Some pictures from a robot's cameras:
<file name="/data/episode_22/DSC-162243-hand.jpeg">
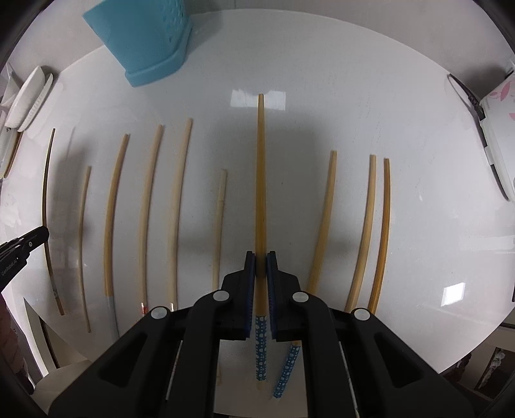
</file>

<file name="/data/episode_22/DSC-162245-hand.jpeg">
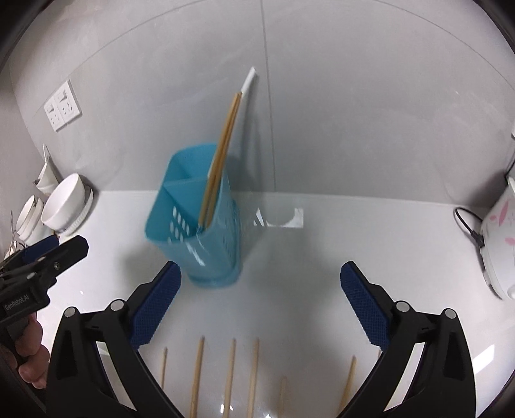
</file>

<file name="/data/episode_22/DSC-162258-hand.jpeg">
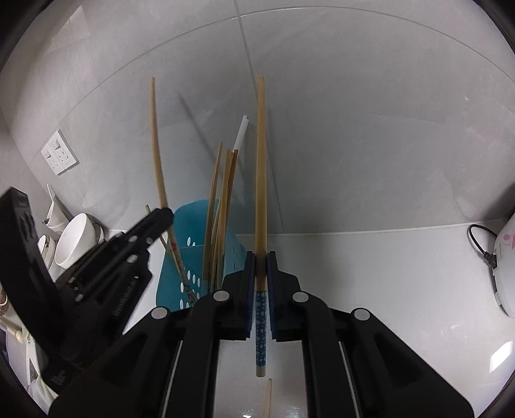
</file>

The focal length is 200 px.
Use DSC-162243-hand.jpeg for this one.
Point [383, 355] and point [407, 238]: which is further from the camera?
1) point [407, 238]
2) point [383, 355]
1) point [407, 238]
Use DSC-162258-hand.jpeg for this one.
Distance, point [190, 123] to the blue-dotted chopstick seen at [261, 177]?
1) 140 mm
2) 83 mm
1) 140 mm
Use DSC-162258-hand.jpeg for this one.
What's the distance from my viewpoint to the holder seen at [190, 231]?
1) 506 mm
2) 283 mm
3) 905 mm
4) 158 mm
2) 283 mm
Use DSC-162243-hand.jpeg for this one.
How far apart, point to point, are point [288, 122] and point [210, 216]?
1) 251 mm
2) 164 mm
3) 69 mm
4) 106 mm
4) 106 mm
